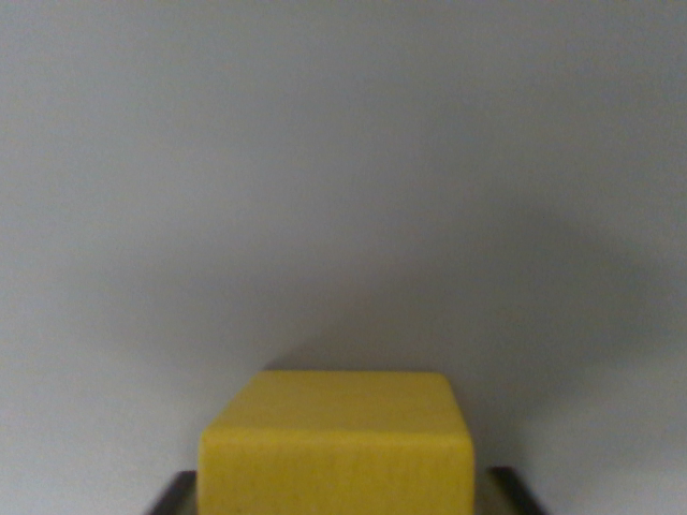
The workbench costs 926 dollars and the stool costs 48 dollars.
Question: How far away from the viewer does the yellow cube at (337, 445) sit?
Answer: about 4.1 inches

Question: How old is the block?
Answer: Can't tell from the photo

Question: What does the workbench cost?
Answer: The workbench costs 926 dollars.

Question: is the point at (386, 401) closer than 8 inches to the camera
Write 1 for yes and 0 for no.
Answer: 1

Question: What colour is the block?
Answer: The block is yellow.

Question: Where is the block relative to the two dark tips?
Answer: Between them

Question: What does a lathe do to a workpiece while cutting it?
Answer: Spins it

